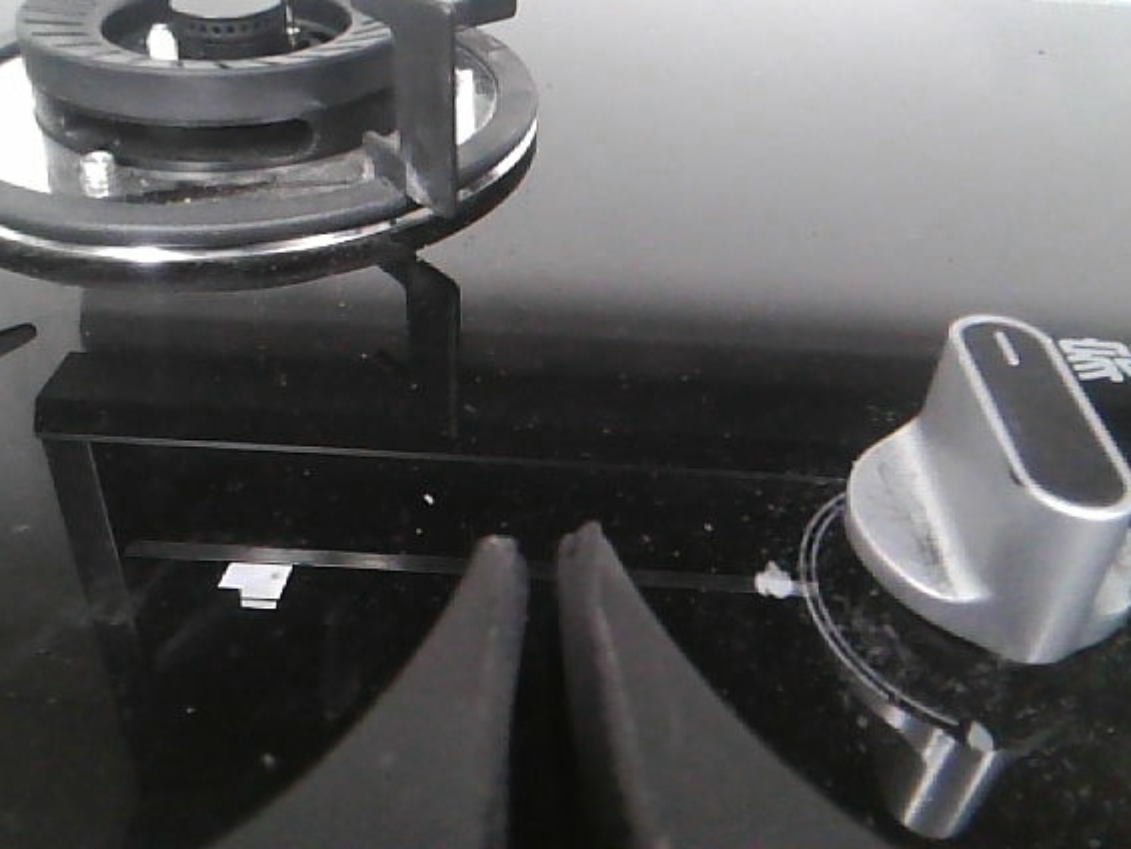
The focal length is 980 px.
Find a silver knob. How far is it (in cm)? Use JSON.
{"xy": [999, 489], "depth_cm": 13.6}
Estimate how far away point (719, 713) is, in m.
0.08
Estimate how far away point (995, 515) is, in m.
0.14
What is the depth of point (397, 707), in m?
0.08
